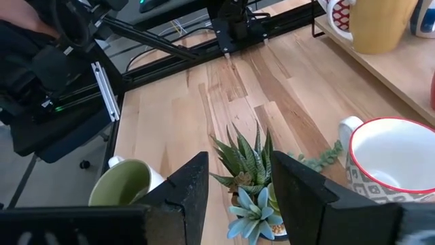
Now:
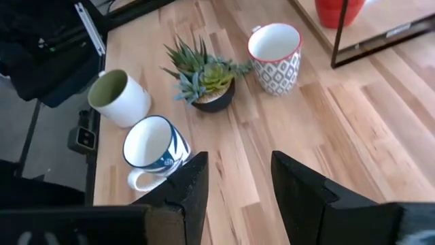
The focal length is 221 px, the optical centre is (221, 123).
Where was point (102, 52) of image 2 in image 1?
[116, 118]
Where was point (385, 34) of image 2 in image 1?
out of view
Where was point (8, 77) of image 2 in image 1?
[8, 126]
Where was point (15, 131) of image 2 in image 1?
[8, 180]
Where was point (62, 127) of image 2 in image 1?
[59, 178]
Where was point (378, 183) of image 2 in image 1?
out of view
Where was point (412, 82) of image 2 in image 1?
out of view
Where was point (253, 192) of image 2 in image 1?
out of view
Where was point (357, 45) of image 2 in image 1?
out of view
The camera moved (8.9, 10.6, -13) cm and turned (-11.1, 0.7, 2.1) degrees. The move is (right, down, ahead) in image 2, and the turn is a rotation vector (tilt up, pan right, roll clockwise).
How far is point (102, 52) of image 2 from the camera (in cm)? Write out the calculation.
Same point in image 1: (116, 118)
Lens distortion: small
With the camera's turn undone = (116, 118) rotated by (11.1, -0.7, -2.1) degrees = (109, 78)
Shift in y = 78 - 52 = 26 px
Pixels from centre = 78 - 123 = -45 px
Depth = (focal length · move down - pixels from centre · move ahead) / shift = (221 · 10.6 - (-45) · (-13)) / 26 = (2342.6 - 585) / 26 = 1757.6 / 26 = 67.6 cm
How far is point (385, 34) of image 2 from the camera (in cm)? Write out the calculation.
Same point in image 1: out of view, so can't triangulate
Depth by eye ≈ 36.7 cm
